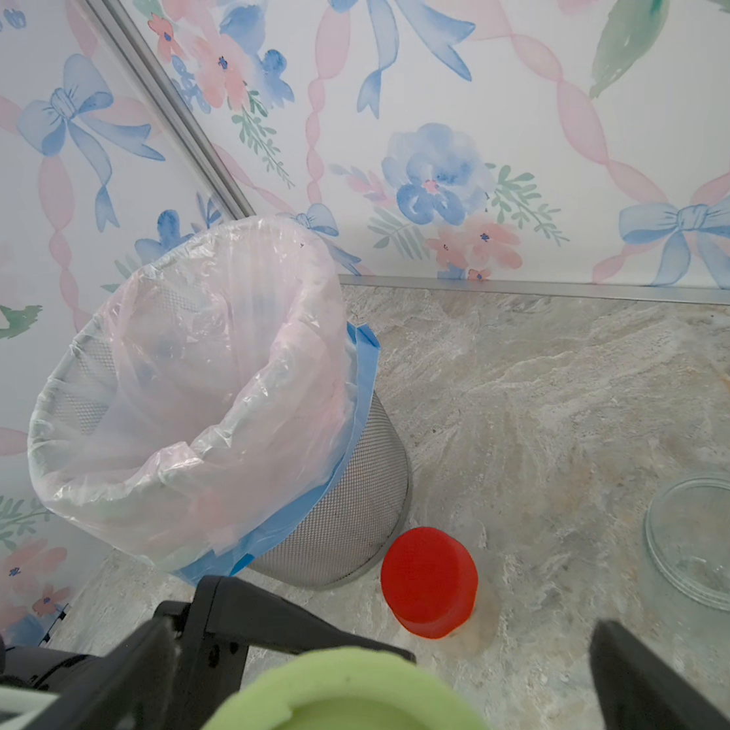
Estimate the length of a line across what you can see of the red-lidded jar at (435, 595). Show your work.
True size ≈ 6.9 cm
Opposite edges: (396, 619), (479, 570)
Size in pixels = √((479 − 396)² + (619 − 570)²) = 96 px
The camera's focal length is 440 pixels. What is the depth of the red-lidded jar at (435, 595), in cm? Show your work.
Distance = focal length × true size / size in pixels = 440 × 6.9 / 96 = 31.6 cm
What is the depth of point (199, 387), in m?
0.482
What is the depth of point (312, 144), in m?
0.648
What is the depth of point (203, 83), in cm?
65.4
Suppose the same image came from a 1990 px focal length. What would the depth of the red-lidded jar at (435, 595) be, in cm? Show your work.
Distance = focal length × true size / size in pixels = 1990 × 6.9 / 96 = 143.0 cm
